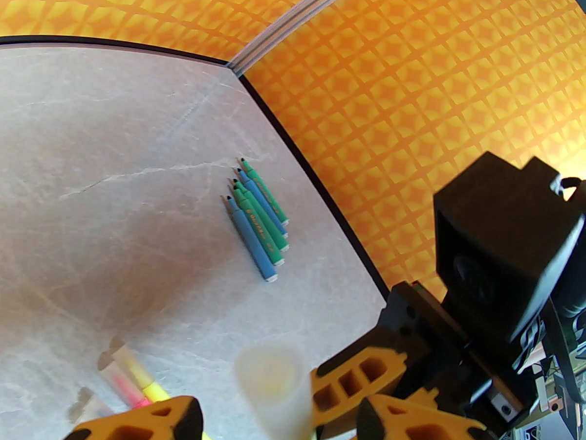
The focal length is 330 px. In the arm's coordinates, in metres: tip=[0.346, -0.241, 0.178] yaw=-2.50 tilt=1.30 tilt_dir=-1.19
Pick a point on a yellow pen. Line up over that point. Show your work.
Yellow pen: at (122, 353)
Going straight down, the gripper lands at: (92, 423)
Gap right in the image ~ 0.012 m
Gap up in the image ~ 0.060 m
Image right, in the arm's axes = (cos(yaw), sin(yaw)) = (cos(-2.50), sin(-2.50)) = (-0.801, -0.598)
Image up, in the arm's axes = (-sin(yaw), cos(yaw)) = (0.598, -0.801)
Move = gap right * image right + gap up * image up = 0.012 * (-0.801, -0.598) + 0.060 * (0.598, -0.801) = (0.026, -0.055) m
New position = tip + move = (0.346, -0.241) + (0.026, -0.055) = (0.372, -0.296) m
Length of the move = sqrt(0.026**2 + (-0.055)**2) = 0.061 m
Lined up already (within 0.02 m)? 0.061 >= 0.02, so no
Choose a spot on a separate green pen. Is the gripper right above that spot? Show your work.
Separate green pen: at (271, 228)
Going straight down, the gripper lands at: (92, 423)
Gap right in the image ~ 0.170 m
Gap up in the image ~ 0.288 m
Image right, in the arm's axes = (cos(yaw), sin(yaw)) = (cos(-2.50), sin(-2.50)) = (-0.801, -0.598)
Image up, in the arm's axes = (-sin(yaw), cos(yaw)) = (0.598, -0.801)
Move = gap right * image right + gap up * image up = 0.170 * (-0.801, -0.598) + 0.288 * (0.598, -0.801) = (0.036, -0.332) m
New position = tip + move = (0.346, -0.241) + (0.036, -0.332) = (0.382, -0.573) m
Length of the move = sqrt(0.036**2 + (-0.332)**2) = 0.334 m
Lined up (within 0.02 m)? 0.334 >= 0.02, so no
